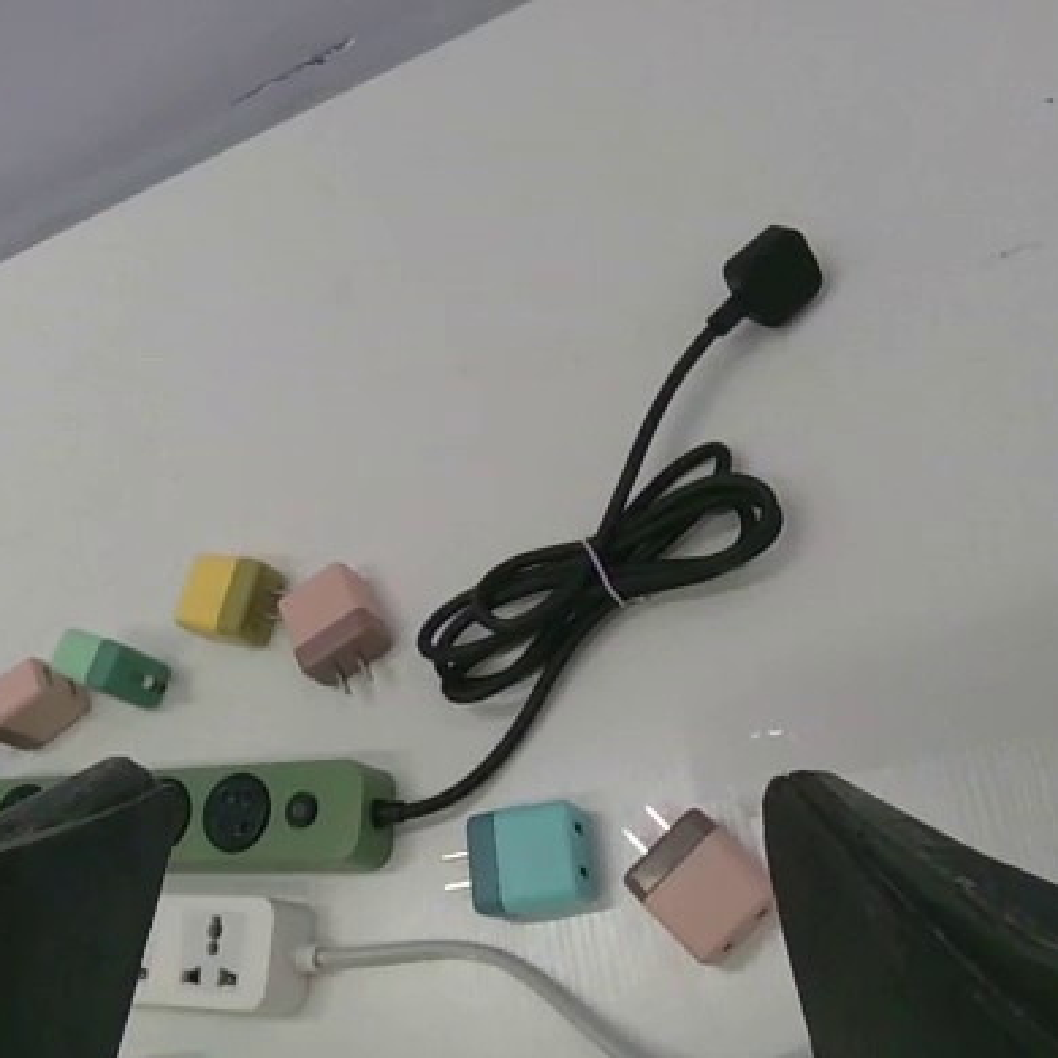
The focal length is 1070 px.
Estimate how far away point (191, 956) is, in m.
0.471
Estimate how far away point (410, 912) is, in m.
0.466
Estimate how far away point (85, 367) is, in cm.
67.9
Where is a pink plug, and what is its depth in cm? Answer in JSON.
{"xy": [329, 611], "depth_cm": 50.2}
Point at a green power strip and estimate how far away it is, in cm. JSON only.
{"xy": [299, 815], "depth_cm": 47.0}
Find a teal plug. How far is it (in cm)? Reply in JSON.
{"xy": [533, 866], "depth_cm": 42.2}
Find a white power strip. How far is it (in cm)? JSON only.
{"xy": [221, 950], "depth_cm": 46.5}
